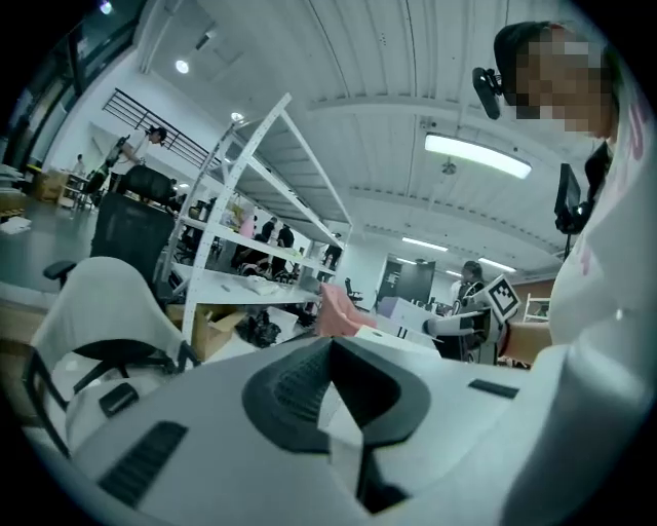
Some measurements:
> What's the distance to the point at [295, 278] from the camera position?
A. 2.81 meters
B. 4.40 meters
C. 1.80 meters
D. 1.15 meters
A
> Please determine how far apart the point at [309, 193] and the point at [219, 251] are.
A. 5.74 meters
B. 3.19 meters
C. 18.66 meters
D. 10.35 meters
B
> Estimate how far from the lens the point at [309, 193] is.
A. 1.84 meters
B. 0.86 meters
A
